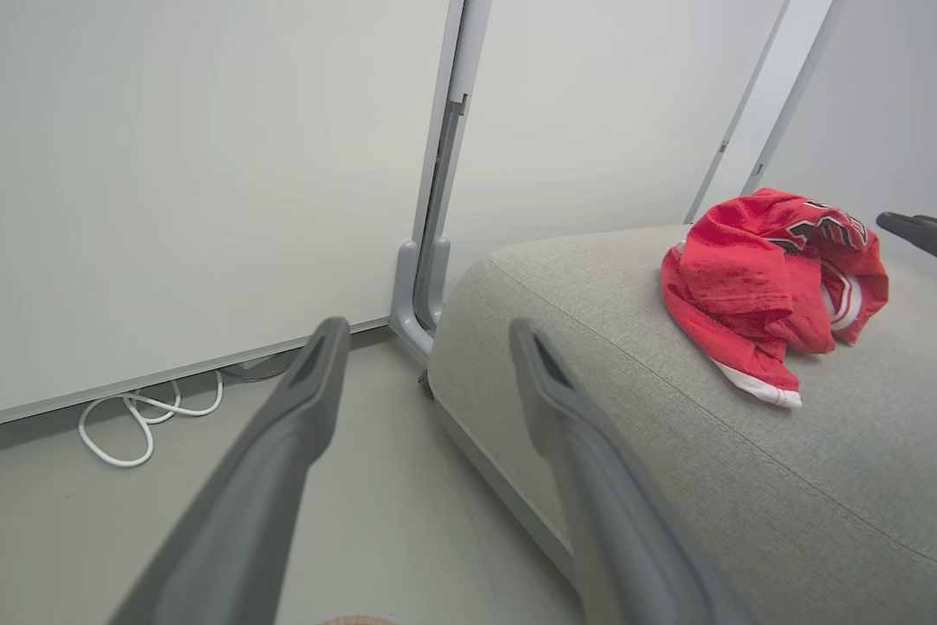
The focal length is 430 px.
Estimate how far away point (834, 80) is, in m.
1.07
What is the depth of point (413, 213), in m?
0.76
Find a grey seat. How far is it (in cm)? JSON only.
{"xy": [836, 494], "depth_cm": 27.8}
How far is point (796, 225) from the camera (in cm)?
38.1
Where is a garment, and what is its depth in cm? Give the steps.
Location: (774, 279)
Edges: (700, 218), (835, 335)
Apparent size = √((835 − 700)² + (335 − 218)²) = 179 px
Physical size ≈ 15.6 cm
Depth = focal length × physical size ÷ apparent size = 430 × 15.6 ÷ 179 = 37.5 cm
